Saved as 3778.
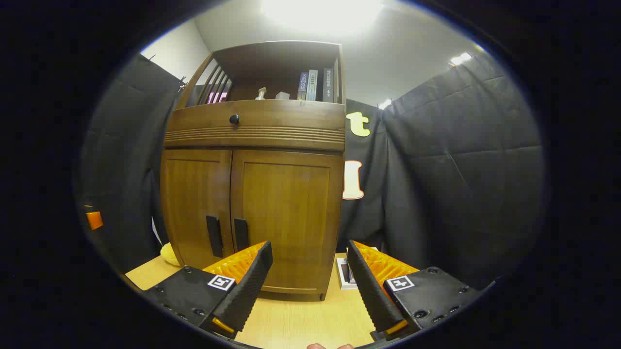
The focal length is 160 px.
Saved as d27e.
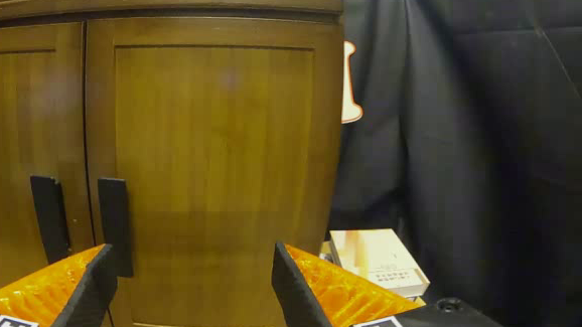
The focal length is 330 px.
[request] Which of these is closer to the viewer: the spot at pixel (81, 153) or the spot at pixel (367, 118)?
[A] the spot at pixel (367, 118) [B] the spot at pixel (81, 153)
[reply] [B]
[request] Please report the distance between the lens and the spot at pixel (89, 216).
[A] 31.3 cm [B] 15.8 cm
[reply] [A]
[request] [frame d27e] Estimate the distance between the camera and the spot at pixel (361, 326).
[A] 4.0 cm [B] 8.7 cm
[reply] [B]
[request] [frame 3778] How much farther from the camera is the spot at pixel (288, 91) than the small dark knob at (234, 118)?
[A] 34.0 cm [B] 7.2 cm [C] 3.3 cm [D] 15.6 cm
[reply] [A]
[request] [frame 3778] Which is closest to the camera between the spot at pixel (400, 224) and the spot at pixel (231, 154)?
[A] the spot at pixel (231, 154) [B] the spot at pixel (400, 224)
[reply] [A]
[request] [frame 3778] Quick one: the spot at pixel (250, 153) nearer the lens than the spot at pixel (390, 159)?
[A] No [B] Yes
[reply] [B]
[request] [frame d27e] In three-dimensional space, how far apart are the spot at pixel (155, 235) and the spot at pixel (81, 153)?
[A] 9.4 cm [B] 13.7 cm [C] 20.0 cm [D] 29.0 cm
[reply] [B]
